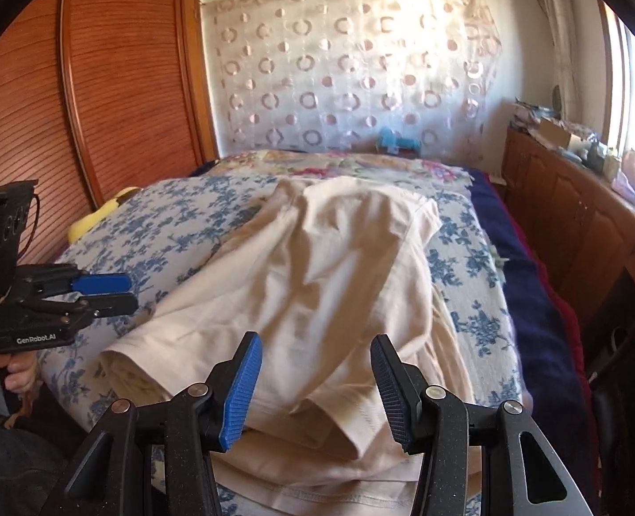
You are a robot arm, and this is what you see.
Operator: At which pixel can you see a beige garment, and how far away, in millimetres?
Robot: (323, 284), 221 mm
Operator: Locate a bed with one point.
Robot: (478, 284)
